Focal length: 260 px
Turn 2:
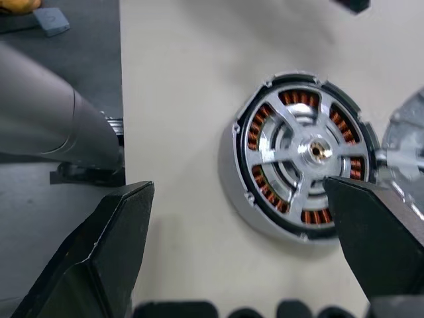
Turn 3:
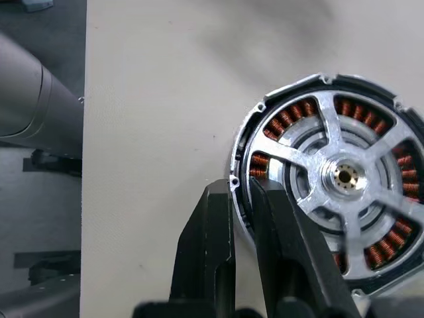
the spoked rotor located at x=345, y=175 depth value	104 millimeters
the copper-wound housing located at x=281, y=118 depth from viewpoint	112 millimeters
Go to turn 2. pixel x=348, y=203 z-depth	85 millimeters
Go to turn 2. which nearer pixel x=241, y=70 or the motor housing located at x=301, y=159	the motor housing located at x=301, y=159
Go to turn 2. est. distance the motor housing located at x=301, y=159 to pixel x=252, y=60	74 millimeters
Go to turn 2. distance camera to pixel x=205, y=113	148 millimeters
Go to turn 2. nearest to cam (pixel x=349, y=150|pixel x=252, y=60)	pixel x=349, y=150
